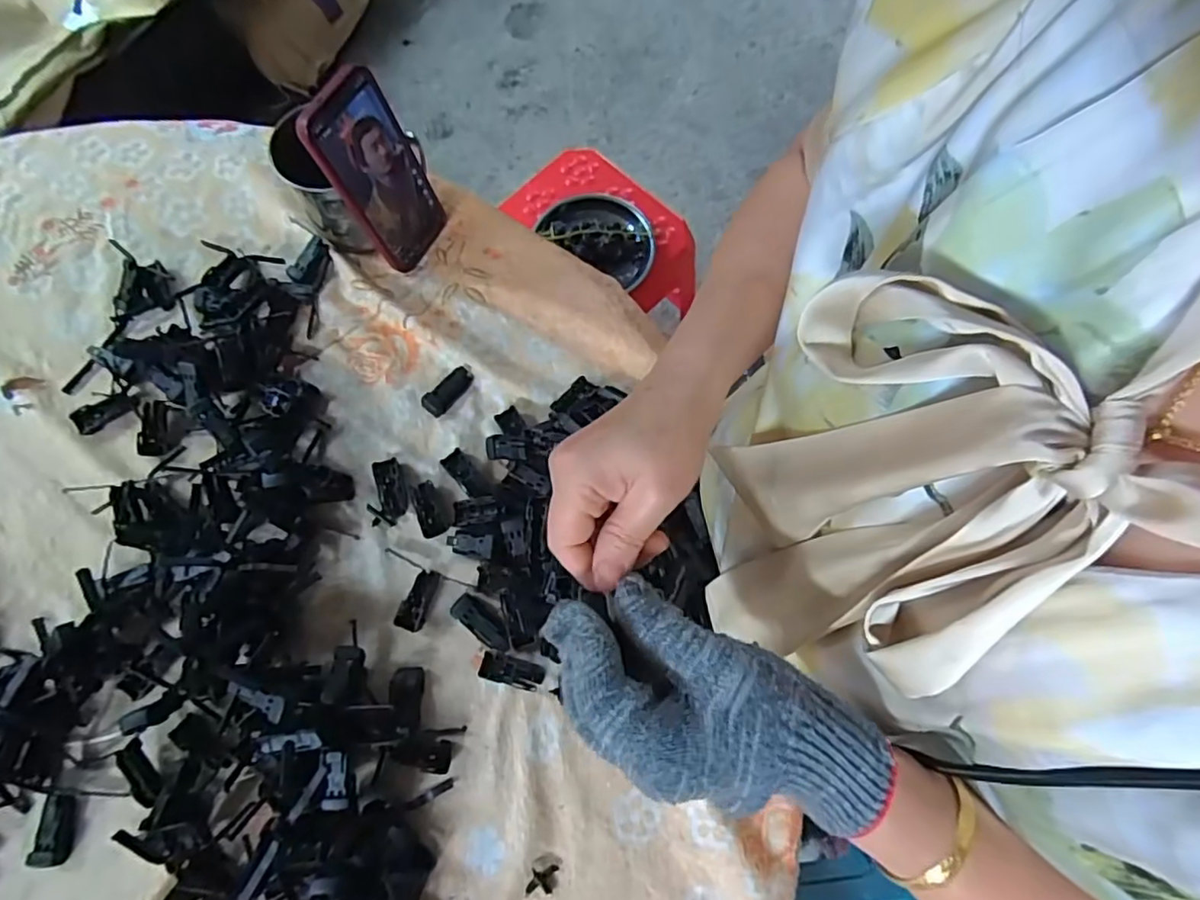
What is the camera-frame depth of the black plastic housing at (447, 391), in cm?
53.2
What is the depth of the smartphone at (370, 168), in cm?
50.6
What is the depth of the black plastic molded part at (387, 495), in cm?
50.2
